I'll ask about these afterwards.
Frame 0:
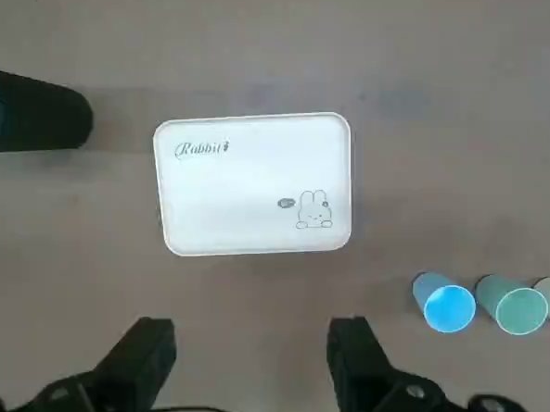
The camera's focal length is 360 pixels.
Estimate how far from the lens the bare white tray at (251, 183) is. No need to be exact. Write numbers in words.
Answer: five hundred eighty-one millimetres
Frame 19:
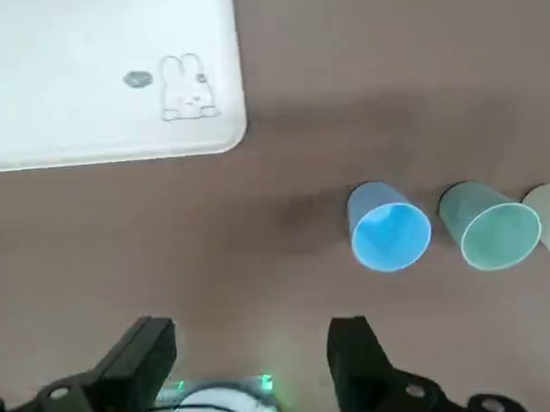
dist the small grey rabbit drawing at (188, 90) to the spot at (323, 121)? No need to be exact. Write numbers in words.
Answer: one hundred forty-two millimetres
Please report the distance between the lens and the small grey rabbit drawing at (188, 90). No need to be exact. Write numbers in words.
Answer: three hundred sixty-six millimetres
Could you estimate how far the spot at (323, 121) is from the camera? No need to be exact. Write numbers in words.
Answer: three hundred eighty-two millimetres
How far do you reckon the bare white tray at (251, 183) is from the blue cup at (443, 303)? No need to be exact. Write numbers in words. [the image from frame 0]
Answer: three hundred forty-seven millimetres
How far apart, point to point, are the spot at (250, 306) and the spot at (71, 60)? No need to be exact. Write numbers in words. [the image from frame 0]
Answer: four hundred eighty-eight millimetres
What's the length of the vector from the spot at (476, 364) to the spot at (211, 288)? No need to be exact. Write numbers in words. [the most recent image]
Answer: four hundred twenty-one millimetres
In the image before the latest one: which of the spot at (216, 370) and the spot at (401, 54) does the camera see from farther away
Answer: the spot at (216, 370)
